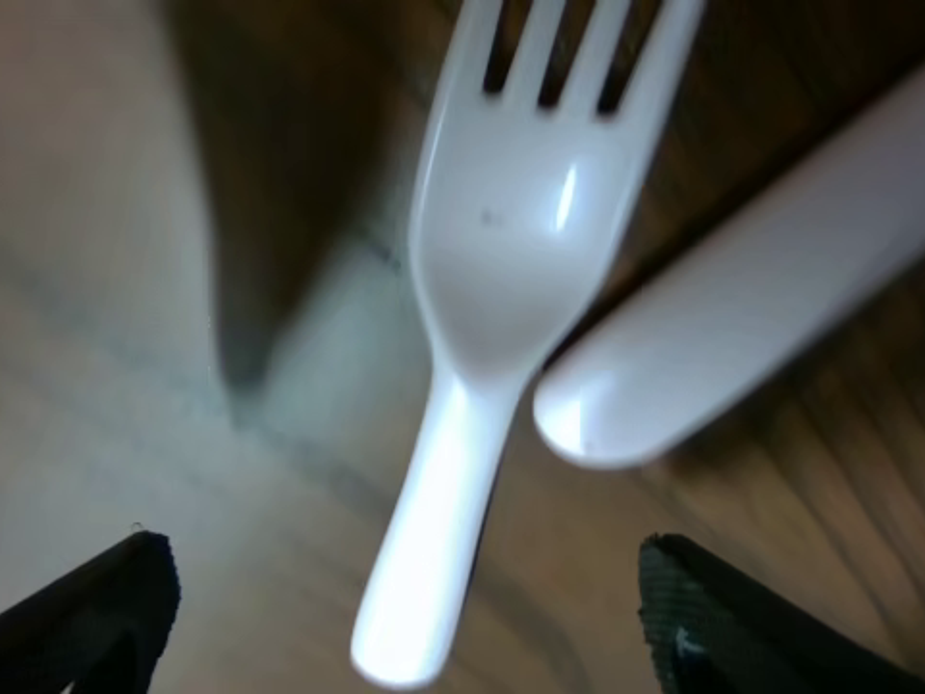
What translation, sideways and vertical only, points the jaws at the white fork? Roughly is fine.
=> Right 1 in; up 2 in.
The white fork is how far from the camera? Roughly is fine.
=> About 3 in.
